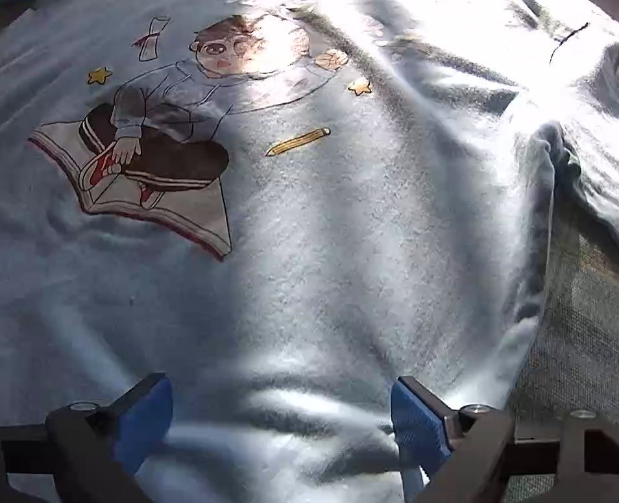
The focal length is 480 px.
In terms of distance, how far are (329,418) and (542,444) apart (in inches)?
3.20

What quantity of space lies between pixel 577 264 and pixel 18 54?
333mm

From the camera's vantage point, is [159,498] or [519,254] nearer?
[159,498]

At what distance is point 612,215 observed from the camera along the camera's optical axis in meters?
0.19

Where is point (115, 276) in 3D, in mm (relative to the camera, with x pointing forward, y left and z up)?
(173, 74, -9)

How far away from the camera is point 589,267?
183 millimetres

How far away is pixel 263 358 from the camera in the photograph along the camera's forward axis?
0.16 meters

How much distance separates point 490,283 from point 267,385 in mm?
90

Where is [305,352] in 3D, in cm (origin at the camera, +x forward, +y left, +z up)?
(16.0, 0.1, -3.4)

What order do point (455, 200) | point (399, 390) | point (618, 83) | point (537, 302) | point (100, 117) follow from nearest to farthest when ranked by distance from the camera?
point (399, 390) → point (537, 302) → point (455, 200) → point (100, 117) → point (618, 83)

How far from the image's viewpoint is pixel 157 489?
135 mm

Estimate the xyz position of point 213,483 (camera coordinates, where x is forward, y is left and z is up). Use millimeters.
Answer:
(137, 30, -72)

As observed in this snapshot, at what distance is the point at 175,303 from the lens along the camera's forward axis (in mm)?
168

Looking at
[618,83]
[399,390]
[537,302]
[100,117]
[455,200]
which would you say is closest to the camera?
[399,390]

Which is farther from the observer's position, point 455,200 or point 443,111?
point 443,111

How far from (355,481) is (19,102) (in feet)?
0.82

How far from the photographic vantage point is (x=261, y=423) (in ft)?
0.48

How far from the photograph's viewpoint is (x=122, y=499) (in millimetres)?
59

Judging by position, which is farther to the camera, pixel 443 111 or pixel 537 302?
pixel 443 111

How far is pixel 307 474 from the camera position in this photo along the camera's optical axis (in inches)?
5.51

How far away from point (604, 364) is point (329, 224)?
12.4cm

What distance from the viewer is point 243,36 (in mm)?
252

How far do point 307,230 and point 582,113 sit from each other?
0.17m
